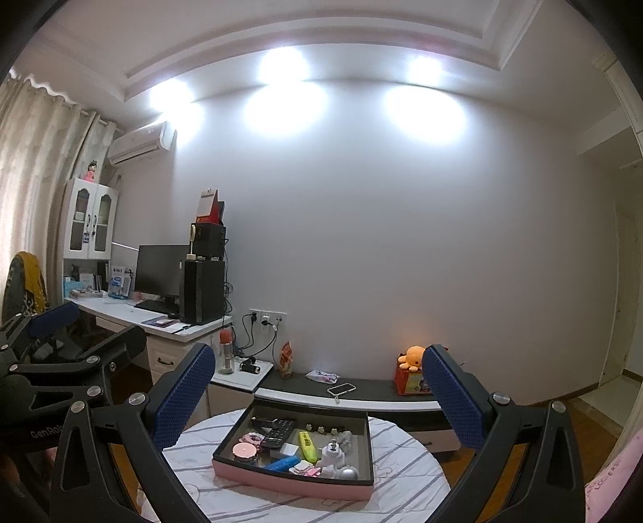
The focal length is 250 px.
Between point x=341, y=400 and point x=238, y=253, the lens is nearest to point x=341, y=400.
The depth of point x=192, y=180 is 1.6 metres.
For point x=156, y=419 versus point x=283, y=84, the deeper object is point x=283, y=84.
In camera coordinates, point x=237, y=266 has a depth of 1.6 metres.
